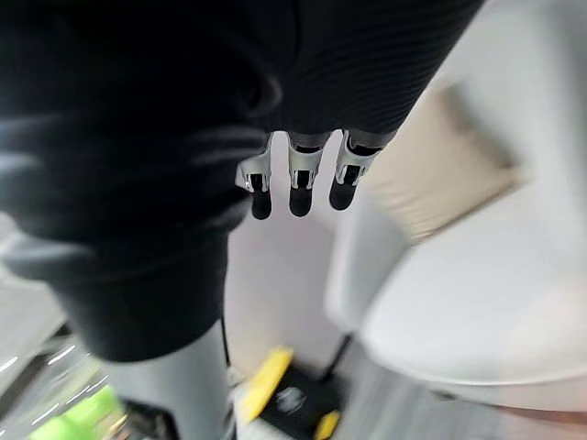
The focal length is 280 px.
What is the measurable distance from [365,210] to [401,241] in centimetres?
16.0

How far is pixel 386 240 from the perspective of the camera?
3.116ft

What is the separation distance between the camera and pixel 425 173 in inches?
28.86

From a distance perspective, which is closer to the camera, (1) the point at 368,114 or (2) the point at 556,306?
(1) the point at 368,114

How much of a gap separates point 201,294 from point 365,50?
0.189 ft

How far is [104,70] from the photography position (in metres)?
0.04

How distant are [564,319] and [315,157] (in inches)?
18.40

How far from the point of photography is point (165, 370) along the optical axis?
5.5 centimetres

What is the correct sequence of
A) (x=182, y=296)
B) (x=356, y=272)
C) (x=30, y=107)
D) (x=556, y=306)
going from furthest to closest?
(x=356, y=272)
(x=556, y=306)
(x=182, y=296)
(x=30, y=107)

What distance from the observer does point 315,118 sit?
0.219 ft

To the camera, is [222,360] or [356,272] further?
[356,272]

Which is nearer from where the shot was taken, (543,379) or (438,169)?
(543,379)

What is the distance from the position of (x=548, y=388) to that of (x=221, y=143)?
0.63 m

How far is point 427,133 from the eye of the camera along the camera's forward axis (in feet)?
2.31

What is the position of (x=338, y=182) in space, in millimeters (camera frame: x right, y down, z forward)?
(32, -29, 165)

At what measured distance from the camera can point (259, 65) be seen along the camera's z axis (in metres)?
0.04

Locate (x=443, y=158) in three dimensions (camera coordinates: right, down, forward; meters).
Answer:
(0.394, -0.182, 0.692)

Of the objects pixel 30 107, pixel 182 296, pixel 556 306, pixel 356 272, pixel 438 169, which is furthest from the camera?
pixel 356 272

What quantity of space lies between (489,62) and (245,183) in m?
0.62

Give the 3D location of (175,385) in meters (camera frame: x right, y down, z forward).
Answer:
(-0.022, 0.031, 0.056)

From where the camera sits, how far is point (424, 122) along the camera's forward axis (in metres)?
0.70

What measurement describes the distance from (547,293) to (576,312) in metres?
0.04

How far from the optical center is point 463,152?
672 mm
